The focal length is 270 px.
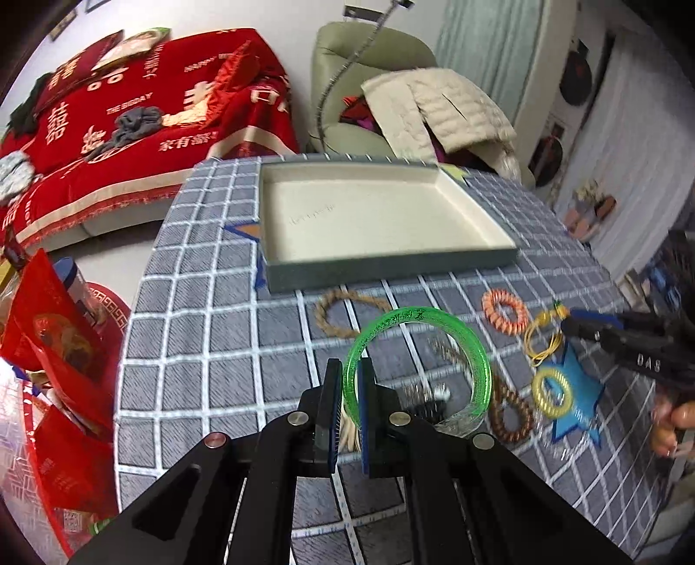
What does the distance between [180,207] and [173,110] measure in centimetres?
123.7

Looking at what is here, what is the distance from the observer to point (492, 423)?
0.542 ft

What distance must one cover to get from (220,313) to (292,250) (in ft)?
0.310

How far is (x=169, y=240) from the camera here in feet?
0.780

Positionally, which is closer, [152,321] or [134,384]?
[134,384]

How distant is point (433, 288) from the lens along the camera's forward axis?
0.251m

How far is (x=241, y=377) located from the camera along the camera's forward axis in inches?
6.63

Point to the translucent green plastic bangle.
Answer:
[473, 347]

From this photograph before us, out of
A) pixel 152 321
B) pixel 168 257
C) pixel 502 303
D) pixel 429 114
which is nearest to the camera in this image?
pixel 152 321

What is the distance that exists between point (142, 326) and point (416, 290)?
0.815ft

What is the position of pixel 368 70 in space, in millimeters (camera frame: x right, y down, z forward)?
(85, -1081, 935)

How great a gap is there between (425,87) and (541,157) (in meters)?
1.361

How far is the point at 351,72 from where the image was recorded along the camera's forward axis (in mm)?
915

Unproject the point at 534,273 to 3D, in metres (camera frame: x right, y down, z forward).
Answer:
(0.251, -0.033, 0.303)

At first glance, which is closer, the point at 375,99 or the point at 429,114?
the point at 429,114

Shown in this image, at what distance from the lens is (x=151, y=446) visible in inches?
4.75

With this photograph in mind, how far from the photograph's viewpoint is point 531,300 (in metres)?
0.265

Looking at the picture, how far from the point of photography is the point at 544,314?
0.808 feet
